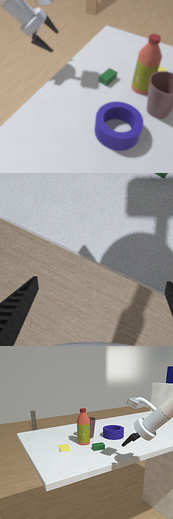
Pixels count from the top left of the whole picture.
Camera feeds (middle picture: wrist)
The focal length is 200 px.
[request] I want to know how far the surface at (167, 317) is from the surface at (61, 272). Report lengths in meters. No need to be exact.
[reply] approximately 0.64 meters
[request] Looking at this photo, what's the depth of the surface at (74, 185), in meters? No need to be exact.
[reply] approximately 0.25 meters
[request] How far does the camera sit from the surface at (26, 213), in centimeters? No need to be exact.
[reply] approximately 26 centimeters
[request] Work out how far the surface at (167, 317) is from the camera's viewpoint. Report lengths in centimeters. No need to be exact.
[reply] approximately 106 centimeters
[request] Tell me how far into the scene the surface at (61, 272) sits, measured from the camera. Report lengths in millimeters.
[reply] approximately 1209 millimeters
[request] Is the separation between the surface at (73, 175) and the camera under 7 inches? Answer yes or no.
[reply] no
